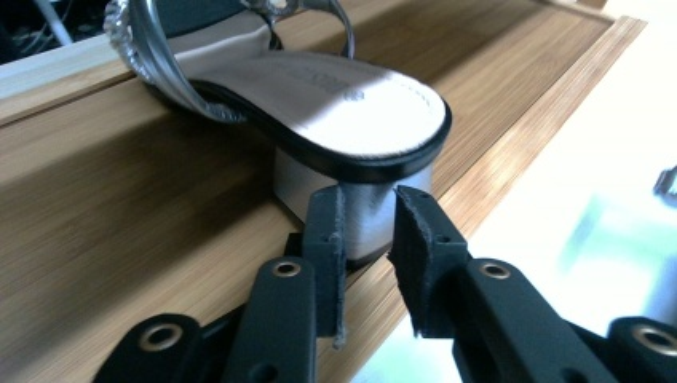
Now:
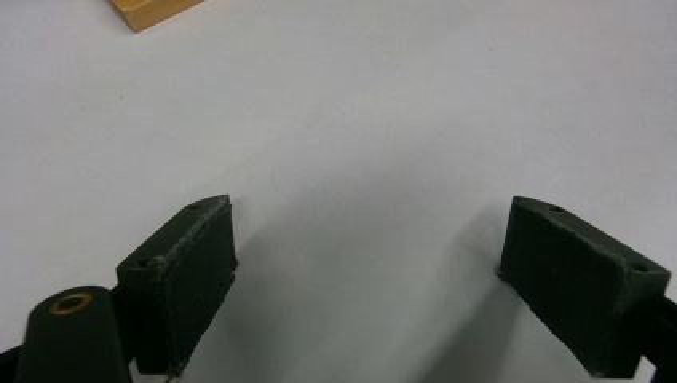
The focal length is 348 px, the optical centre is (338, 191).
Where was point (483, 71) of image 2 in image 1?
out of view
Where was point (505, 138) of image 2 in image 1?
out of view
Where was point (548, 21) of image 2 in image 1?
out of view
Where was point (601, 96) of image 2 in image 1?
out of view
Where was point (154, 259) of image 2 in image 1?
on the gripper
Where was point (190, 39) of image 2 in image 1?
out of view
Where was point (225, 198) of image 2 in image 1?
on the gripper
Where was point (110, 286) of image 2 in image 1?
on the gripper
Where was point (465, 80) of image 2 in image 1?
out of view
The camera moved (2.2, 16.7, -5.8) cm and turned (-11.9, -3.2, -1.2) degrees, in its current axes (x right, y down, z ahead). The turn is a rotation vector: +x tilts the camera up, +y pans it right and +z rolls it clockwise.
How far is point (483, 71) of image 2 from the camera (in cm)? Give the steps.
In image 1: out of view, so can't triangulate
Depth by eye ≈ 14.6 cm
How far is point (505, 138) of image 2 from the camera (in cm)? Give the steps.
In image 1: out of view, so can't triangulate
Depth by eye ≈ 13.1 cm
